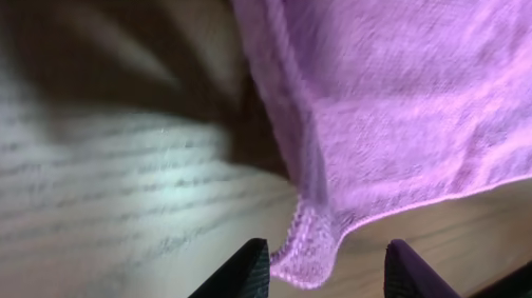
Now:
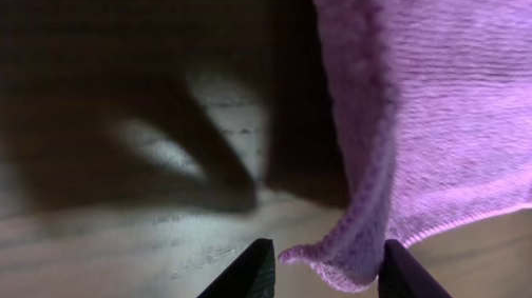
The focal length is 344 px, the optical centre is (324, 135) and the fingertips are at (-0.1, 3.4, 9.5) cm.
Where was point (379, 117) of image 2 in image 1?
[302, 135]
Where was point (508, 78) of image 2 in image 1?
[412, 92]
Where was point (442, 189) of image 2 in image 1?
[368, 184]
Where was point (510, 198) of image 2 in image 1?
[434, 190]
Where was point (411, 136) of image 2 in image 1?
[331, 143]
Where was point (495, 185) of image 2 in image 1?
[418, 180]
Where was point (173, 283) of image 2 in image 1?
[138, 269]
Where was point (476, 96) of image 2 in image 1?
[385, 108]
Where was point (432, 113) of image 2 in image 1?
[347, 123]
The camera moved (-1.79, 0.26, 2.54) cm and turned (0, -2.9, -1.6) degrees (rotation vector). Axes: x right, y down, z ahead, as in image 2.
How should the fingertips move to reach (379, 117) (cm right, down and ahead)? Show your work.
Same point in image 1: (302, 135)
Lens distortion: small
With the camera's turn undone = (302, 135) rotated by (0, 2.9, 1.6) degrees = (319, 135)
Shift in x = 319 - 379 = -60 px
Pixels from centre = 319 - 324 = -5 px
Depth = (focal length · move right - pixels from centre · move ahead) / shift = (344 · (-1.79) - (-5) · 2.54) / (-60) = (-615.76 - (-12.7)) / (-60) = -603.06 / (-60) = 10.1 cm
Right of the camera = (x - centre x) · depth / focal length = (379 - 324) · 10.1 / 344 = 1.6 cm
Down from the camera = (y - centre y) · depth / focal length = (117 - 135) · 10.1 / 344 = -0.5 cm
Offset = (right, down, depth) - fingertips = (1.6, -0.5, 10.1) - (-0.1, 3.4, 9.5) = (1.7, -3.9, 0.6) cm
Is that point where the fingertips would close? no
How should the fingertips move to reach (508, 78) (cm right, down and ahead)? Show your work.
Same point in image 1: (412, 92)
Lens distortion: small
With the camera's turn undone = (412, 92) rotated by (0, 2.9, 1.6) degrees = (432, 94)
Shift in x = 432 - 508 = -76 px
Pixels from centre = 432 - 324 = 108 px
Depth = (focal length · move right - pixels from centre · move ahead) / shift = (344 · (-1.79) - 108 · 2.54) / (-76) = (-615.76 - 274.32) / (-76) = -890.08 / (-76) = 11.7 cm
Right of the camera = (x - centre x) · depth / focal length = (508 - 324) · 11.7 / 344 = 6.3 cm
Down from the camera = (y - centre y) · depth / focal length = (78 - 135) · 11.7 / 344 = -1.9 cm
Offset = (right, down, depth) - fingertips = (6.3, -1.9, 11.7) - (-0.1, 3.4, 9.5) = (6.4, -5.3, 2.2) cm
Is that point where the fingertips would close? no
